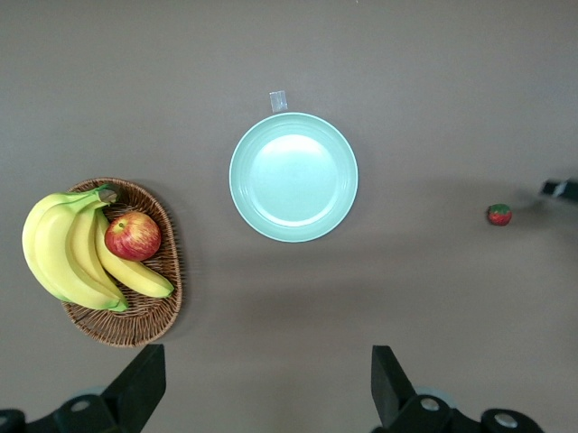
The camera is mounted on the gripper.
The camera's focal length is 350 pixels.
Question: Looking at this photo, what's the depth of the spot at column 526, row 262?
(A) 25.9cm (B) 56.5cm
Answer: (B) 56.5cm

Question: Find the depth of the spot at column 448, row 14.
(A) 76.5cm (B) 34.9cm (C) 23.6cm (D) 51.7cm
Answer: (D) 51.7cm

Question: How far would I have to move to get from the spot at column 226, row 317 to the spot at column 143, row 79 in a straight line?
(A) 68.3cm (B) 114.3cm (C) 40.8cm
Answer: (C) 40.8cm

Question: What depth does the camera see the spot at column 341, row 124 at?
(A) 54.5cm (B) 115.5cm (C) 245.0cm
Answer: (A) 54.5cm

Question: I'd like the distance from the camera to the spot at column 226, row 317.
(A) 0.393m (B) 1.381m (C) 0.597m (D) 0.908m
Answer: (C) 0.597m

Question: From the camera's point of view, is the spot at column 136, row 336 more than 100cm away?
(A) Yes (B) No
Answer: (B) No

